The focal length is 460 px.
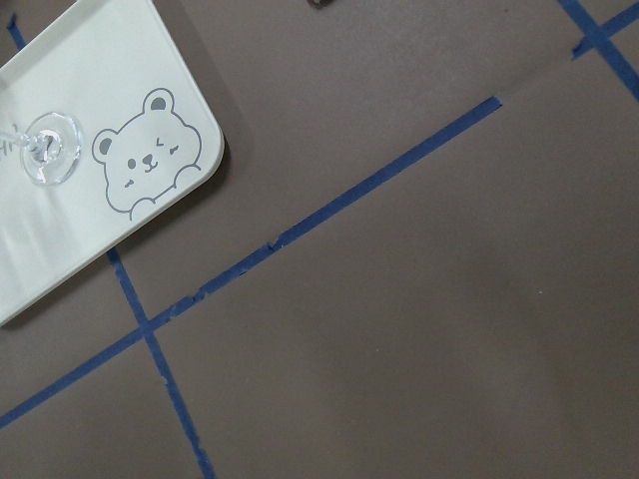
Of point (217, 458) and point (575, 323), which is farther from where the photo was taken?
point (217, 458)

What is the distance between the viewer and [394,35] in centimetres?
34.5

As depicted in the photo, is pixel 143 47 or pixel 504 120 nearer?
pixel 504 120

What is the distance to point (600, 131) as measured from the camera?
298mm

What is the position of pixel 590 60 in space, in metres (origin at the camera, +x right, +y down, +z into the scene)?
(0.178, -0.117, 0.303)

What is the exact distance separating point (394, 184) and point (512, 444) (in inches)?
7.44

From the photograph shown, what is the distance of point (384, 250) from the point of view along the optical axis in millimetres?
332

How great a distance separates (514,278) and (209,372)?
23.7 cm

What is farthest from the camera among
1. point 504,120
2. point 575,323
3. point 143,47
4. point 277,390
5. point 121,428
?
point 143,47

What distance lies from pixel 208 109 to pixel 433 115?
178mm

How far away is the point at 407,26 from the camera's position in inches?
13.49

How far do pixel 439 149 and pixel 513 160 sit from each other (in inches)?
1.95

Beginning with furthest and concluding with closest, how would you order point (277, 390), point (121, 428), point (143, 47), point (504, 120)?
point (143, 47) → point (121, 428) → point (277, 390) → point (504, 120)

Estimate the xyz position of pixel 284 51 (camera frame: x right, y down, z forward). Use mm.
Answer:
(-30, -150, 371)

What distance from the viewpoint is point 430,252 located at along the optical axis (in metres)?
0.322

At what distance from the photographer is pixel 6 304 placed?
428 mm

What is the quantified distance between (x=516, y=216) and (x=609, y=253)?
59 millimetres

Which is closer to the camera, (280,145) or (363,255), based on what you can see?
(363,255)

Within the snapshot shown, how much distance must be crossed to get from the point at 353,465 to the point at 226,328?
13.7 centimetres

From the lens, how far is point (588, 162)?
298 mm

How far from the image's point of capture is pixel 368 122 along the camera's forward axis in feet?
1.130

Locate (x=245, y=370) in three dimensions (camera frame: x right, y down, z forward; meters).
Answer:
(-0.058, 0.102, 0.354)

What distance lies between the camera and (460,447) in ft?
0.997
